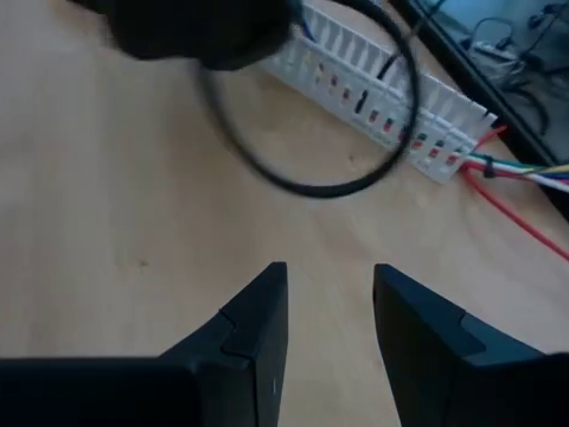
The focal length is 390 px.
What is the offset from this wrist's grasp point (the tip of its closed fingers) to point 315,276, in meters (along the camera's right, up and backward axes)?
(0.008, -0.022, -0.140)

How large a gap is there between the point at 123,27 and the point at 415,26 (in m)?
0.400

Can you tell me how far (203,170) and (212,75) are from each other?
10.8cm

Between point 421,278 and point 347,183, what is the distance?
0.089m

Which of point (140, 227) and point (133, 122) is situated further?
point (133, 122)

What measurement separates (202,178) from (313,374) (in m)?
0.151

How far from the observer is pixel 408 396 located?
3.06 inches

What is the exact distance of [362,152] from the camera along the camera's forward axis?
0.324 metres

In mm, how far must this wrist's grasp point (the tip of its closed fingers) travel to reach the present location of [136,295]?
151

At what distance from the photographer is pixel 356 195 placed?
0.296m

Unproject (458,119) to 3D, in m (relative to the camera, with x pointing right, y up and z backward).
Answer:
(0.146, 0.079, -0.321)

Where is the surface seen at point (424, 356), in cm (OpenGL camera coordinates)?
(2.5, -2.6, -6.9)

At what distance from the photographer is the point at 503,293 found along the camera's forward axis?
26.8 centimetres

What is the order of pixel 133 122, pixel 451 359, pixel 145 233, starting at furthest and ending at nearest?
pixel 133 122 > pixel 145 233 > pixel 451 359

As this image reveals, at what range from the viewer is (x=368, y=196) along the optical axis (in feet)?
0.974

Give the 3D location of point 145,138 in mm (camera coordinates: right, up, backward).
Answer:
(-103, 56, -287)

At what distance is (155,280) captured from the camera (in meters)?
0.228

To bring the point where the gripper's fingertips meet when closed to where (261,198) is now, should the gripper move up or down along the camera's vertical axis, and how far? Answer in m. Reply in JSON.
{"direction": "up", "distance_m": 0.029}

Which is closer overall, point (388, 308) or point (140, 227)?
point (388, 308)

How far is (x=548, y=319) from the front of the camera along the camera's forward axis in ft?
0.858

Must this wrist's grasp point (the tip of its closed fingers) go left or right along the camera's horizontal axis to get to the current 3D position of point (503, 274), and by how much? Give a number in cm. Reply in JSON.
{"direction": "right", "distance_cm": 14.7}

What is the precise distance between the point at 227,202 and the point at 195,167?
3.7 centimetres

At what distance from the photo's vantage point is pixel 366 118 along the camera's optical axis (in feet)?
1.054

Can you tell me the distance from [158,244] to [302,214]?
0.100 metres

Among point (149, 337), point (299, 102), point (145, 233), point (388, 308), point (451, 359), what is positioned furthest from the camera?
point (299, 102)

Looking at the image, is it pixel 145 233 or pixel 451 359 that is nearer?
pixel 451 359

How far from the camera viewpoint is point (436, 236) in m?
0.286
